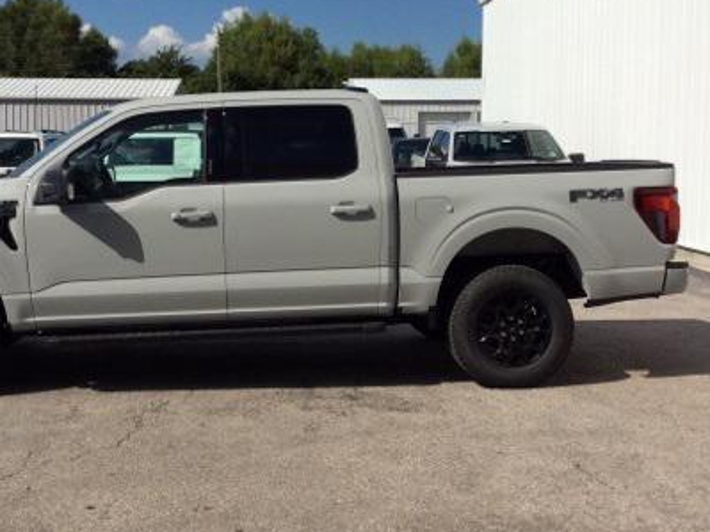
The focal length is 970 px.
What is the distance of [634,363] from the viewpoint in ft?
25.2

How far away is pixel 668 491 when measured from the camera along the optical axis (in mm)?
4994

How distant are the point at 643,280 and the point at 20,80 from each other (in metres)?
40.9

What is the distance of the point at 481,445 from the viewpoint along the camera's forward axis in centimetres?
565

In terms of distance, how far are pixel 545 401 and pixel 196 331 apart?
2.35 meters

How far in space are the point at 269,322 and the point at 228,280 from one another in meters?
0.41

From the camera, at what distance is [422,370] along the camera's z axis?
7.42 metres

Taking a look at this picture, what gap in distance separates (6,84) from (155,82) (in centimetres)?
741

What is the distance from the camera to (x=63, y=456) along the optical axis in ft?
17.5

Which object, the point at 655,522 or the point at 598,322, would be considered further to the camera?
the point at 598,322

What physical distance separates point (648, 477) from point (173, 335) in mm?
3050

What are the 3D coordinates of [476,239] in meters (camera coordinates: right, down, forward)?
(0.82, -0.18, 6.69)

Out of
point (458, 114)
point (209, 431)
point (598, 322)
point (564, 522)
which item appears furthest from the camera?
point (458, 114)

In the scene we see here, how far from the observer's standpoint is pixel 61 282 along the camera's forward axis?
6215mm

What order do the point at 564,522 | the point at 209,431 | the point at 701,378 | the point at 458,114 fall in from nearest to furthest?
the point at 564,522
the point at 209,431
the point at 701,378
the point at 458,114

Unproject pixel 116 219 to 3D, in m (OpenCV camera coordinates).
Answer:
(-1.54, -0.30, 6.18)

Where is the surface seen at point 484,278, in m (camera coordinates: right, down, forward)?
(0.88, 0.08, 6.73)

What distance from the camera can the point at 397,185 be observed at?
6.53 m

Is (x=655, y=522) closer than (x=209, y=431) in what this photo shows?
Yes

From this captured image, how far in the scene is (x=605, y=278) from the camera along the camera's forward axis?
22.5 ft

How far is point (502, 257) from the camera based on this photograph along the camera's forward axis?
689cm

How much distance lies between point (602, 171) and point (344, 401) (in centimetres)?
238

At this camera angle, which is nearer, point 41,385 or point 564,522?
point 564,522
